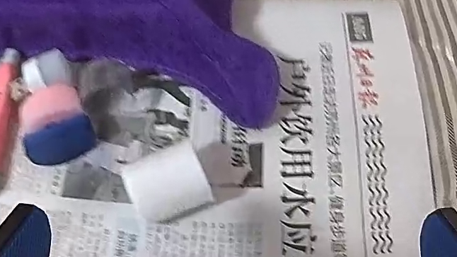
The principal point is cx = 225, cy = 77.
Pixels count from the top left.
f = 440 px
Question: x, y, z in m of the white roll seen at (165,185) relative to the camera (x right, y down, z forward)?
Answer: [-0.028, 0.040, 0.167]

